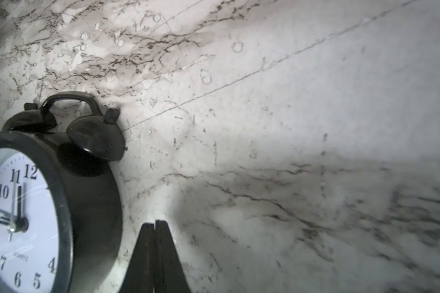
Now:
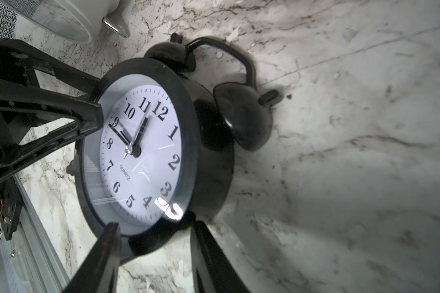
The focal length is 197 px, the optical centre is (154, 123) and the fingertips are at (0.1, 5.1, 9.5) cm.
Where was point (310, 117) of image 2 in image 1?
[140, 164]
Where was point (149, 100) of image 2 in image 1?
[18, 169]
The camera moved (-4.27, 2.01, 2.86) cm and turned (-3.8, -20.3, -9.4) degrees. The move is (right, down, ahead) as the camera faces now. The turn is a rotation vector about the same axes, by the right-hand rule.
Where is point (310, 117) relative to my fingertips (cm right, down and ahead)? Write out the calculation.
Match in image 1: (140, 164)
Lens distortion: small
With the camera's turn undone = (140, 164) rotated by (3.8, 20.3, 9.4) degrees = (205, 155)
Shift in x = 205 - 310 = -105 px
Pixels from centre = 205 - 154 = 51 px
Depth = (focal length · move right - pixels from centre · move ahead) / shift = (197 · (-4.27) - 51 · 2.86) / (-105) = (-841.19 - 145.86) / (-105) = -987.05 / (-105) = 9.4 cm
Right of the camera = (x - centre x) · depth / focal length = (310 - 154) · 9.4 / 197 = 7.4 cm
Down from the camera = (y - centre y) · depth / focal length = (117 - 123) · 9.4 / 197 = -0.3 cm
Offset = (right, down, depth) - fingertips = (7.4, -0.3, 9.4) - (0.1, 5.1, 9.5) = (7.3, -5.4, -0.1) cm
Between the fingers? no
